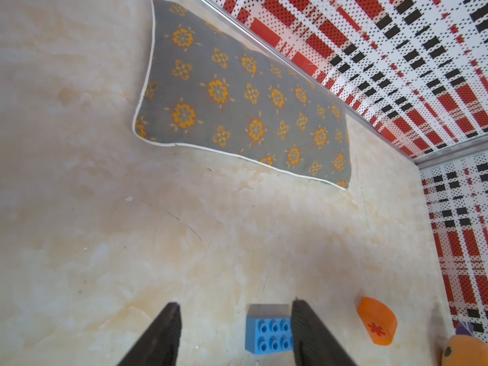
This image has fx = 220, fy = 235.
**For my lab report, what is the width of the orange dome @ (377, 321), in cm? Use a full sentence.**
The breadth of the orange dome @ (377, 321) is about 4.9 cm.

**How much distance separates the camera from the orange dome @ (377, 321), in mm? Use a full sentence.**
The z-distance from the camera to the orange dome @ (377, 321) is 344 mm.

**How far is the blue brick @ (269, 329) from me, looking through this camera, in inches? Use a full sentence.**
The z-distance from the camera to the blue brick @ (269, 329) is 9.6 in.

